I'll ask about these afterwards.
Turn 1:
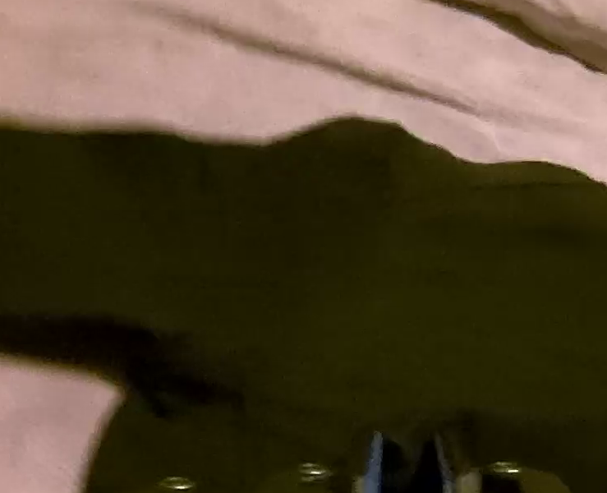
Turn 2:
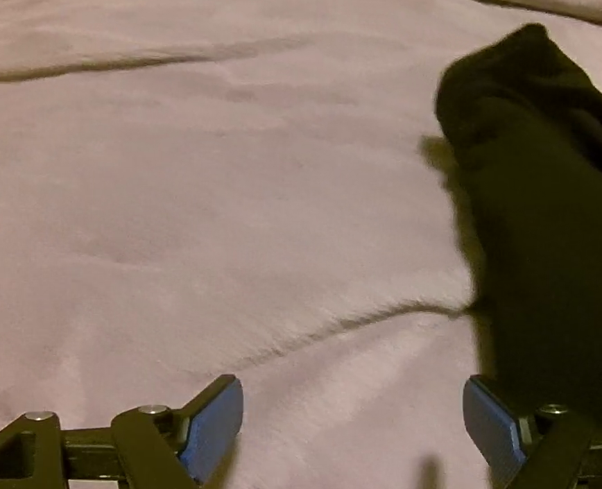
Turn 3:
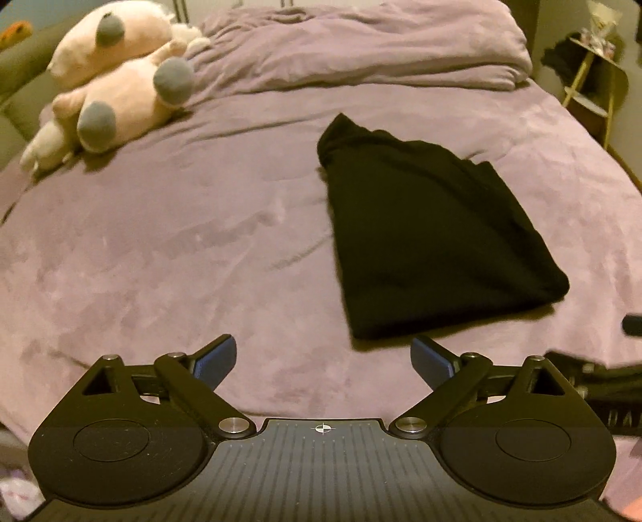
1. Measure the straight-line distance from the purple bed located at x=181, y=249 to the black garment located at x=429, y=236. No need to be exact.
About 266mm
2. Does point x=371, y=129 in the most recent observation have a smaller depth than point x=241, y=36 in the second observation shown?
No
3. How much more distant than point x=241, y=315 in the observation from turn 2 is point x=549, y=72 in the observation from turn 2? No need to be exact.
About 36mm
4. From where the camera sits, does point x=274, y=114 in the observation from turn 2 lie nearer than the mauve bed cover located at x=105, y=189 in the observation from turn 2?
No
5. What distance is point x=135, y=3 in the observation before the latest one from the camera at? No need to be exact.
About 398mm
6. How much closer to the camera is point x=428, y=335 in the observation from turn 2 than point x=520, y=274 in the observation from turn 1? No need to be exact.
34mm
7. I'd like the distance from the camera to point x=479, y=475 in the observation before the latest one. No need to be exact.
About 170mm
